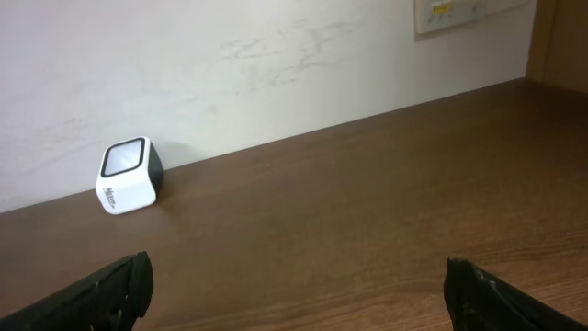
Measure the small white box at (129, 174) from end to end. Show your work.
Physical span ≈ 11.5 cm
Endpoints: (97, 185), (161, 165)
Apparent span = √((161 − 97)² + (185 − 165)²) = 67 px
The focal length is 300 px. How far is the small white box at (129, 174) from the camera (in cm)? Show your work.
Distance = focal length × physical span / apparent span = 300 × 11.5 / 67 = 51.5 cm
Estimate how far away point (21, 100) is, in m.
0.544
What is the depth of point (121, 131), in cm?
59.1
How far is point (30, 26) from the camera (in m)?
0.494
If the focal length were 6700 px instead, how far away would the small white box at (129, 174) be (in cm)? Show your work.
Distance = focal length × physical span / apparent span = 6700 × 11.5 / 67 = 1150.0 cm
